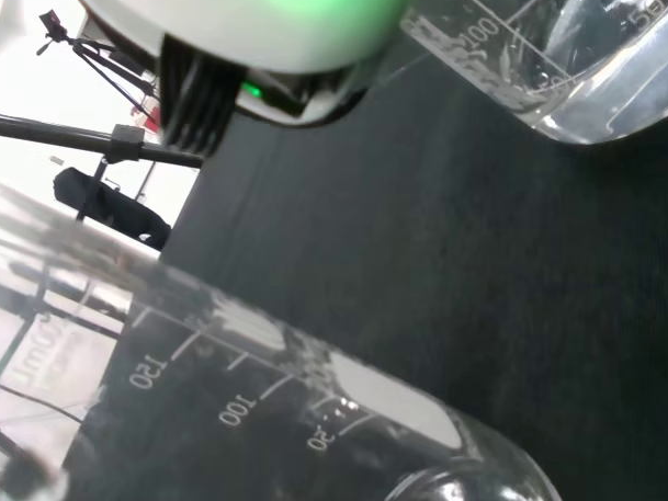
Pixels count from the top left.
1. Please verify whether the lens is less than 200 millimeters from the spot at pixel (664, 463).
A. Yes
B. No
A
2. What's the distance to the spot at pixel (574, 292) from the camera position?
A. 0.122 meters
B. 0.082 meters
A
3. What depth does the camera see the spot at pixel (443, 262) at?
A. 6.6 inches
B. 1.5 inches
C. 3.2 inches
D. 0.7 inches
A
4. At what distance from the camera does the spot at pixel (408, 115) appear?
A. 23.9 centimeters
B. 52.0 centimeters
A
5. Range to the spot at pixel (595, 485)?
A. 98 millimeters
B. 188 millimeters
A
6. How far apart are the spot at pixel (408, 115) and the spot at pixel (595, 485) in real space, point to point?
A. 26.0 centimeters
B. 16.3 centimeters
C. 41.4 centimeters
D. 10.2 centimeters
B
